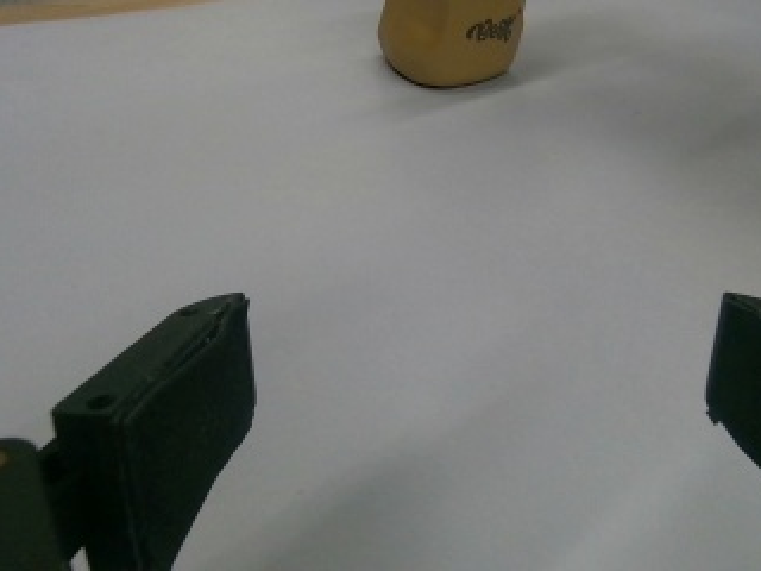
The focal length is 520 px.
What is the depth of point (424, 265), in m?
0.198
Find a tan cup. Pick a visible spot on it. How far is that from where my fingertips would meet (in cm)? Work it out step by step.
Where the fingertips would meet: pixel (467, 320), depth ~ 11.4 cm
Tan cup: pixel (455, 39), depth ~ 27.7 cm
Ahead = object depth - fingertip depth = 27.7 - 11.4 = 16.3 cm
Right of the fingertips ~ 0.7 cm
Down from the fingertips ~ -14.0 cm
Straight-line distance = sqrt(ahead**2 + right**2 + down**2) = sqrt(16.3**2 + 0.7**2 + (-14.0)**2) = 21.5 cm
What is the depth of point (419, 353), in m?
0.169
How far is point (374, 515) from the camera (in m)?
0.132
